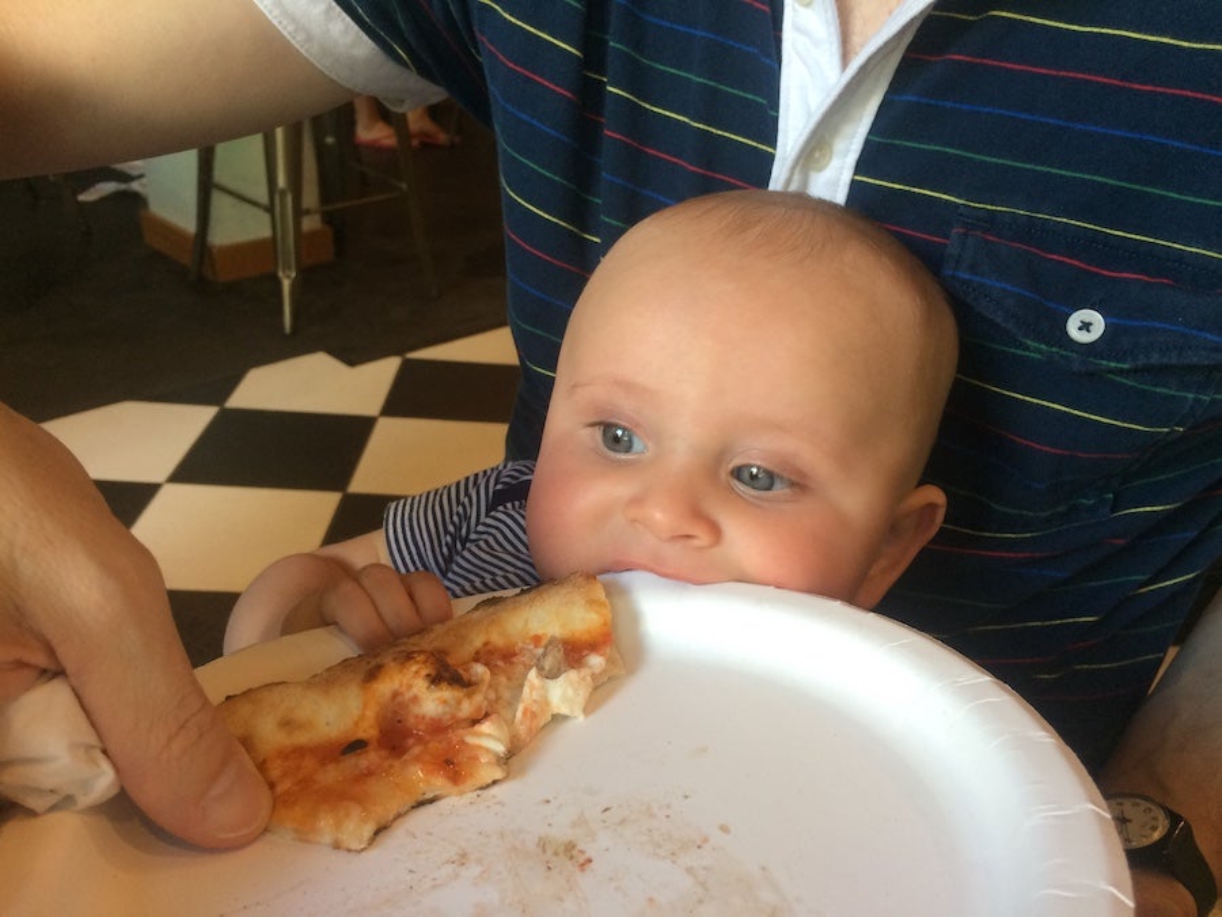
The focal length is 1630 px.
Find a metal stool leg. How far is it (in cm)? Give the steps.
Position in the image: (285, 209)
Edge pixels: (283, 128), (288, 332)
Size in pixels = √((288 - 283)² + (332 - 128)²) = 204 px
Physical size ≈ 39.0 cm
Depth = focal length · physical size / size in pixels = 1630 · 39.0 / 204 = 311.6 cm
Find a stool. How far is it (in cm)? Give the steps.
Position in the image: (291, 197)
Edge pixels: (196, 208), (416, 189)
Size in pixels = √((416 - 196)² + (208 - 189)²) = 221 px
Physical size ≈ 42.5 cm
Depth = focal length · physical size / size in pixels = 1630 · 42.5 / 221 = 313.5 cm
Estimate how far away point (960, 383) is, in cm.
139.4
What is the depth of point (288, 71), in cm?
150.7
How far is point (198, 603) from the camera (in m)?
2.275
